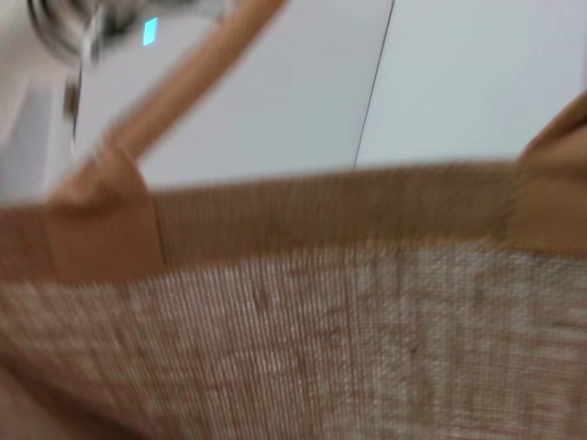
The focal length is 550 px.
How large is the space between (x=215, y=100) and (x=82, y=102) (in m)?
0.166

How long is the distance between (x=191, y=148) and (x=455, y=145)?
34.1 cm

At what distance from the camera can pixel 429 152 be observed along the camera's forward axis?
0.668 m

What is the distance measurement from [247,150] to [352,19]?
0.790ft

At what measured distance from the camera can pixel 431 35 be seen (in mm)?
721

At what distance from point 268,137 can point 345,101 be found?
0.423ft

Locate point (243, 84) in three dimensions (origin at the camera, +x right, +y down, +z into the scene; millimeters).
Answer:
(-76, -185, 753)

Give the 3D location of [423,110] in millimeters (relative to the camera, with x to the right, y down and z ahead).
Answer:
(155, -139, 700)

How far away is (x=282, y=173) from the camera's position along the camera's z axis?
800mm

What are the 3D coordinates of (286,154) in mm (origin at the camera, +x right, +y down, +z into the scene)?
(-19, -96, 796)

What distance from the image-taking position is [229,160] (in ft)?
2.513

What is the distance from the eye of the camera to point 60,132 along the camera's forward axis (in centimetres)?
68.0

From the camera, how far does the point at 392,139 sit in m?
0.744

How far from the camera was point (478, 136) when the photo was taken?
0.596 m

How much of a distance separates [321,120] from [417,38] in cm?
17.0

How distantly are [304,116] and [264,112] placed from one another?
0.197ft

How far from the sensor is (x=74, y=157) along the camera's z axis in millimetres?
690

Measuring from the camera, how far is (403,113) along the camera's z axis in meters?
0.734
